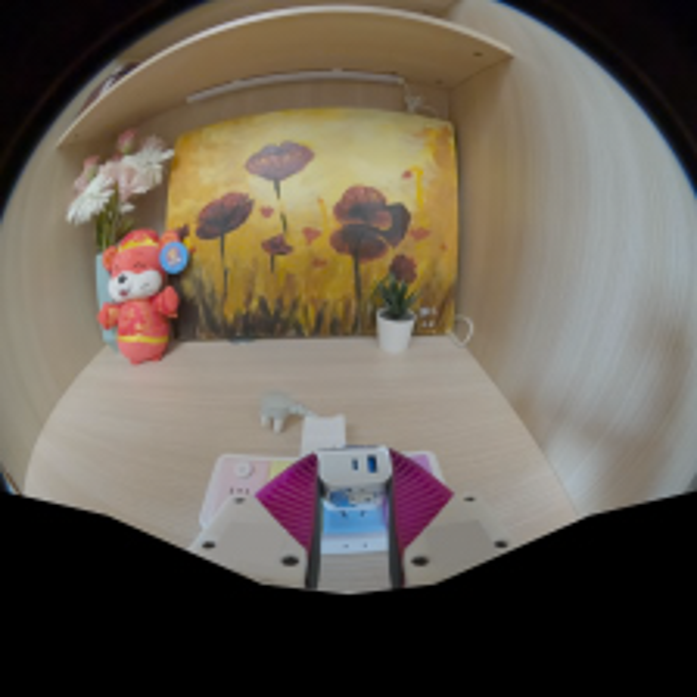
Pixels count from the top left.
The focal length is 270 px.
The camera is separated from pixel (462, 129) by 0.32 m.
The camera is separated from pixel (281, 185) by 0.35 m.
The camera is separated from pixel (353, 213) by 0.38 m.
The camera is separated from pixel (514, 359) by 0.30 m.
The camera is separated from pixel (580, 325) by 0.18 m.
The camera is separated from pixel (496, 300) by 0.33 m.
